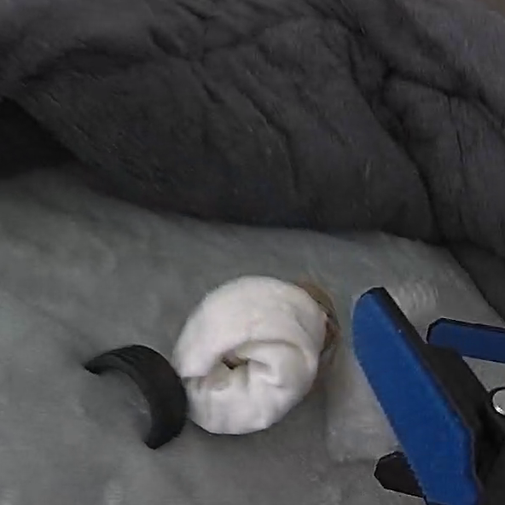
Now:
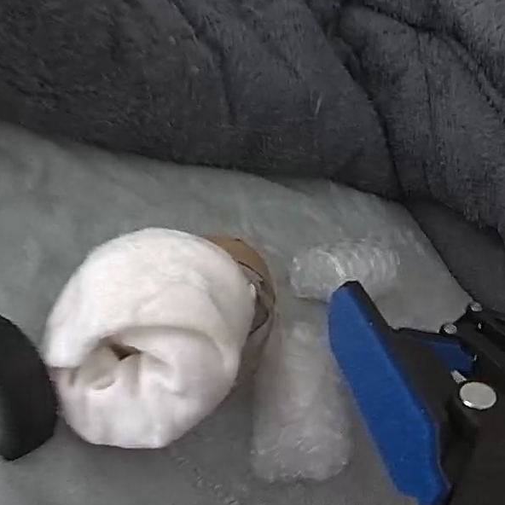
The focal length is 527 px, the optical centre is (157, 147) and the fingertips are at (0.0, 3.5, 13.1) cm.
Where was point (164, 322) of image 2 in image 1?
[268, 337]
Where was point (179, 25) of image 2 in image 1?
[253, 114]
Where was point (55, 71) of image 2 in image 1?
[164, 160]
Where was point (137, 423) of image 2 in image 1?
[249, 411]
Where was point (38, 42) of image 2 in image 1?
[151, 139]
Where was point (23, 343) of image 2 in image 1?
[163, 362]
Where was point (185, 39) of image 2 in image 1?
[259, 126]
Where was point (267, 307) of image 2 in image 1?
[333, 332]
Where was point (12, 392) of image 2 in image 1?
[157, 398]
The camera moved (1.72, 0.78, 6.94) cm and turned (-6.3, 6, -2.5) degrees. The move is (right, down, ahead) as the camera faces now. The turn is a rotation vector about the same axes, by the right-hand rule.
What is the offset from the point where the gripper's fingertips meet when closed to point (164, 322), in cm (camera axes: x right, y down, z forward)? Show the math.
Match in image 1: (268, 337)
Lens distortion: too large to triangulate
Depth ≈ 12.8 cm
Right of the camera ≈ 0.2 cm
Down from the camera ≈ 4.4 cm
From the fingertips = (right, down, depth) − fingertips = (0.2, 4.4, 12.8) − (0.0, 3.5, 13.1) = (0.2, 0.9, -0.3) cm
If I closed now, would that point be between the fingertips? yes
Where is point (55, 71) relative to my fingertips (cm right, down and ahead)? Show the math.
Match in image 1: (164, 160)
Lens distortion: small
Corrected for the turn = (164, 160) rotated by (6.3, -6, 2.5) degrees = (109, 101)
Shift in x = 109 − 55 = 54 px
Pixels from centre = 109 − 157 = -48 px
Depth = (focal length × move right − pixels from centre × move ahead) ÷ shift = (527 × 1.72 − (-48) × 6.94) ÷ 54 = (906.44 − (-333.12)) ÷ 54 = 1239.56 ÷ 54 = 23.0 cm
Right of the camera = (x − centre x) × depth ÷ focal length = (55 − 157) × 23.0 ÷ 527 = -4.5 cm
Down from the camera = (y − centre y) × depth ÷ focal length = (71 − 147) × 23.0 ÷ 527 = -3.3 cm
From the fingertips = (right, down, depth) − fingertips = (-4.5, -3.3, 23.0) − (0.0, 3.5, 13.1) = (-4.5, -6.8, 9.9) cm
If I closed now, would that point be between the fingertips? no
